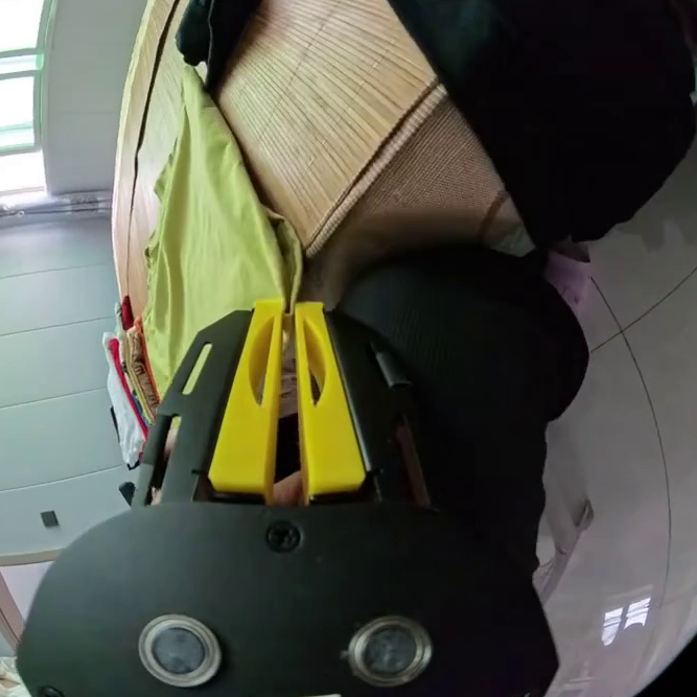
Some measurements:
depth from camera for point (436, 179)
Use millimeters.
Depth: 123 mm.
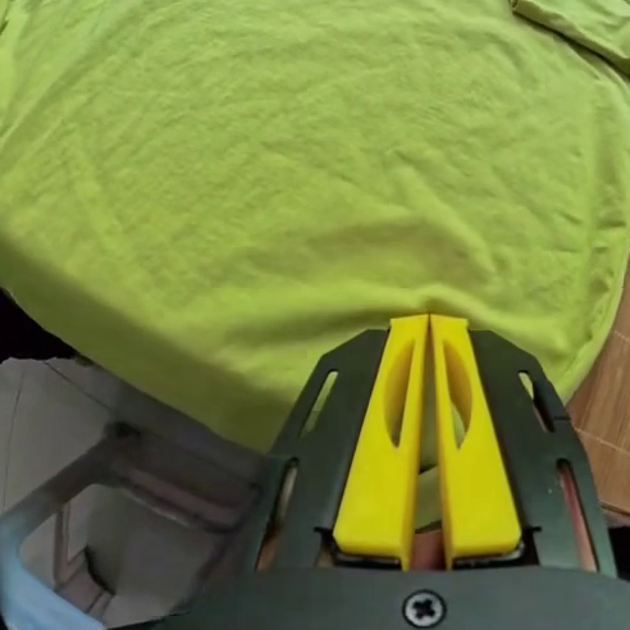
depth from camera for point (444, 213)
Use millimeters.
Depth: 157 mm.
